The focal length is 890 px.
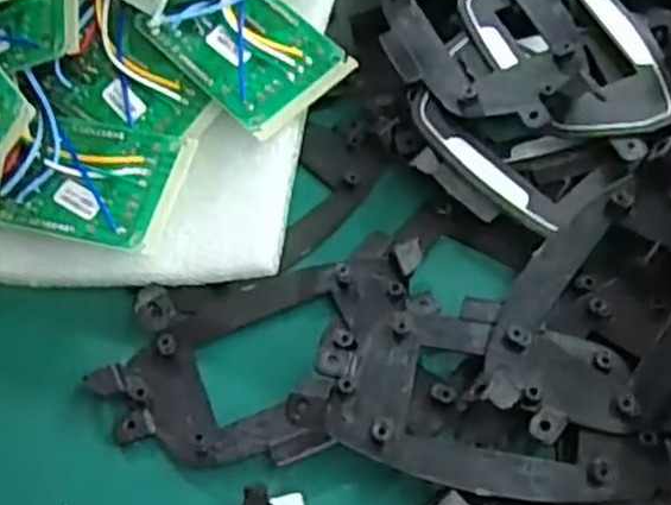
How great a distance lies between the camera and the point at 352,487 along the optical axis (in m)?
0.284

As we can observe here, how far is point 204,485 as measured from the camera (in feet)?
0.948

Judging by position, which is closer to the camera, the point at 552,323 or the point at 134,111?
the point at 552,323

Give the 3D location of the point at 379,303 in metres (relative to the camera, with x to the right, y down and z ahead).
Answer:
(0.016, 0.018, 0.321)

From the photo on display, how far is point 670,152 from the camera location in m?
0.321

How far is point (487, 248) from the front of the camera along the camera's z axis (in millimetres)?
331

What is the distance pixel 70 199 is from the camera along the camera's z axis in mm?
339

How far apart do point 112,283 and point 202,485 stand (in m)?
0.084

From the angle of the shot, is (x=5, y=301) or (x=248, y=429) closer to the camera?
(x=248, y=429)

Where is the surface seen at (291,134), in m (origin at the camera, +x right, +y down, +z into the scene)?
(-0.016, -0.044, 0.338)

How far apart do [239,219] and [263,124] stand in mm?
38

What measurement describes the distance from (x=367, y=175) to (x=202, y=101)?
0.234 ft

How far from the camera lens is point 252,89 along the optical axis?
13.53 inches

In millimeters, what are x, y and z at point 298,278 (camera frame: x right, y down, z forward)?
(-14, 10, 340)

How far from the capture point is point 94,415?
1.012 ft

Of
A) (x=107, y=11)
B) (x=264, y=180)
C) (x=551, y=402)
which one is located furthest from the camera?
(x=107, y=11)

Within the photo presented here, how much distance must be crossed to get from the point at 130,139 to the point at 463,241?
0.439 ft

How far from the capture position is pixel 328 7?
1.269 ft

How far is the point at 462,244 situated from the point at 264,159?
0.081 metres

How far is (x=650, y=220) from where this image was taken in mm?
319

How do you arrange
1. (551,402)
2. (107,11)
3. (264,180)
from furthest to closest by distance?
(107,11)
(264,180)
(551,402)

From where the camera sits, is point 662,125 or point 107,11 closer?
point 662,125

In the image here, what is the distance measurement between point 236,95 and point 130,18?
62mm
